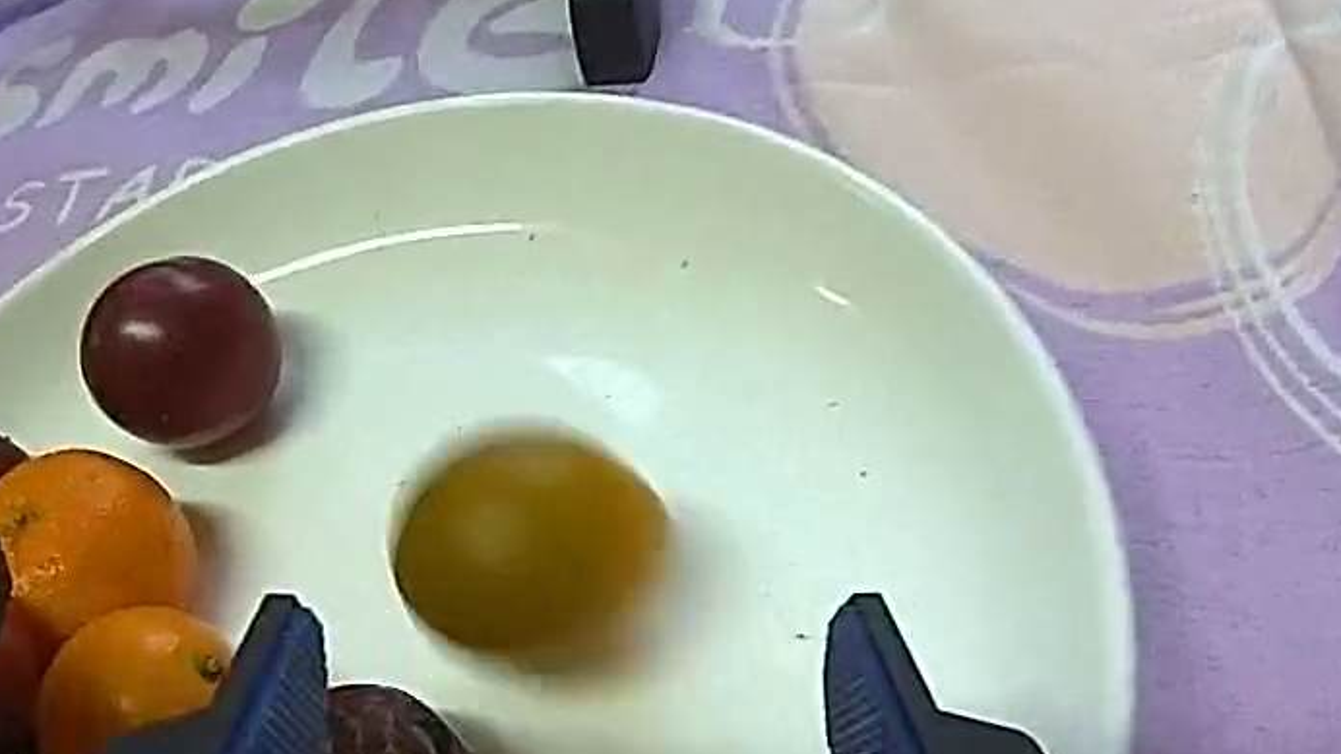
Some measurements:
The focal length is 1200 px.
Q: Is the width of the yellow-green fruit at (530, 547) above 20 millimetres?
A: Yes
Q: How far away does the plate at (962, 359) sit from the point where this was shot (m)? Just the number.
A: 0.186
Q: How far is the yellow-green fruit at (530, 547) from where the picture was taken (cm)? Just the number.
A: 16.9
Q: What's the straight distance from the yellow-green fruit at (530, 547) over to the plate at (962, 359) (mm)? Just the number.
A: 75
